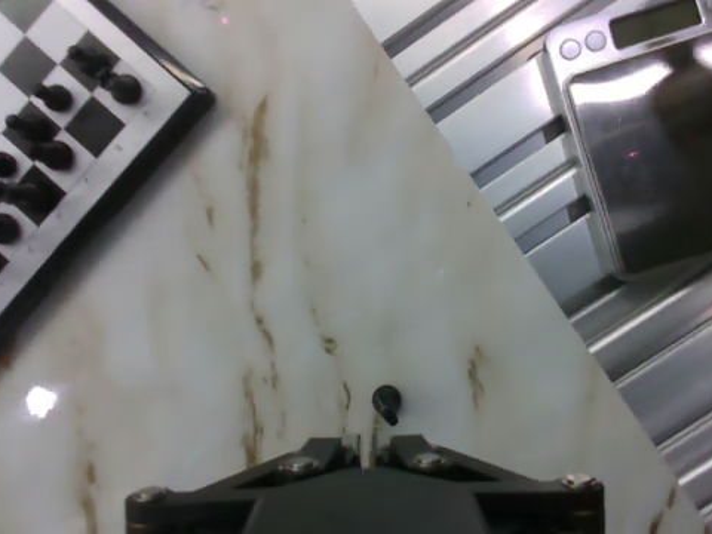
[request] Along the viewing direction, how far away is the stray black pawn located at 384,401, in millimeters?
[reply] 334mm
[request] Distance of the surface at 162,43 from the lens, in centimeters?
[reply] 34.4cm
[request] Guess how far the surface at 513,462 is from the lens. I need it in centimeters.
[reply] 33.7cm
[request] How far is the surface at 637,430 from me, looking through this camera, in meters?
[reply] 0.332m
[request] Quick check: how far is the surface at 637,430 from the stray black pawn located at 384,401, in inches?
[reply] 5.0in
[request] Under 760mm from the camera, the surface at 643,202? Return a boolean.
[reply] true
